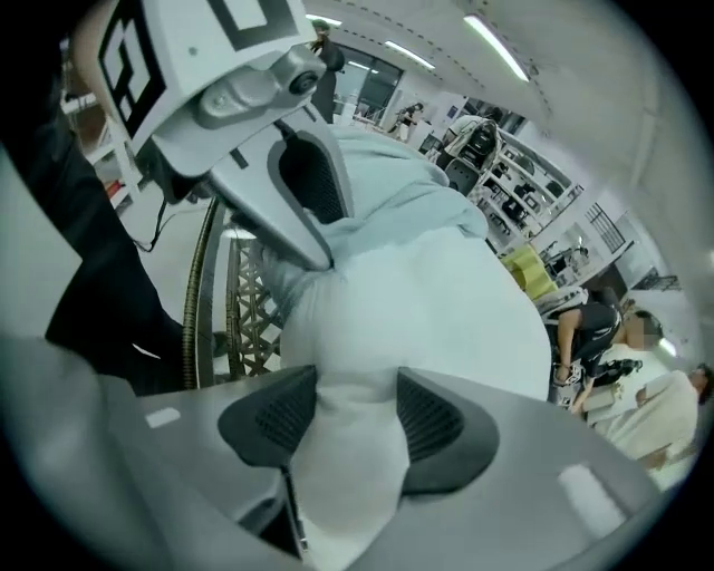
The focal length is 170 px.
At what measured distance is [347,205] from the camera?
0.412ft

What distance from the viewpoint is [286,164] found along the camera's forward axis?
0.327 ft

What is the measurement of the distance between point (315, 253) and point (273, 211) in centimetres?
3.9

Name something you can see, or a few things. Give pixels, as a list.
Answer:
- pillow (424, 323)

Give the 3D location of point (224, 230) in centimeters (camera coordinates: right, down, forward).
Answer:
(-24.5, -10.4, 25.8)

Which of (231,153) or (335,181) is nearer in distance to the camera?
(231,153)

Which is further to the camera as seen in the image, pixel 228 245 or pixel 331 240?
pixel 228 245

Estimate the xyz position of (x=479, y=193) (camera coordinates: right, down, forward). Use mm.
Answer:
(1655, -1250, 1806)

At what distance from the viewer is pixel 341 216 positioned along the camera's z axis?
128 millimetres

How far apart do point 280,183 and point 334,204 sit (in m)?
0.051

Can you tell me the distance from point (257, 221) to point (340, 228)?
0.064m

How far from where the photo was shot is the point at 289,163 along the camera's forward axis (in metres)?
0.100

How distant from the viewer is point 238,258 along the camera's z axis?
0.766ft

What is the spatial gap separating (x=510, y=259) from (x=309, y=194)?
1.972 m

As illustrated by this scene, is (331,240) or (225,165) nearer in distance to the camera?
(225,165)

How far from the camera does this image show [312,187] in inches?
4.54

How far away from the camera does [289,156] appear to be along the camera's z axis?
0.309ft

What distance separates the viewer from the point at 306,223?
0.099 metres
